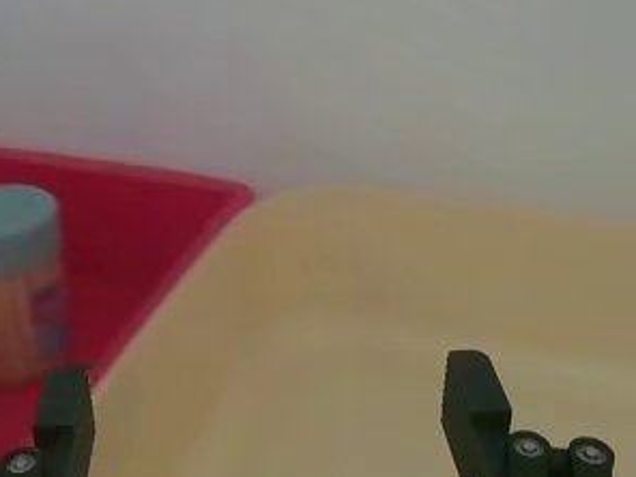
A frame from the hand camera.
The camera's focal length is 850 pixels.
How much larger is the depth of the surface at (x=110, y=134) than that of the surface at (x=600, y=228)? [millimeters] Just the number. 73
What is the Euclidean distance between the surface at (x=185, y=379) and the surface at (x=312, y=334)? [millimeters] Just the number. 95
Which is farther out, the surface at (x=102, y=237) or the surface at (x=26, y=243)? surface at (x=102, y=237)
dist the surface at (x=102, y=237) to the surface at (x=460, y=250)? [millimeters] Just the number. 181
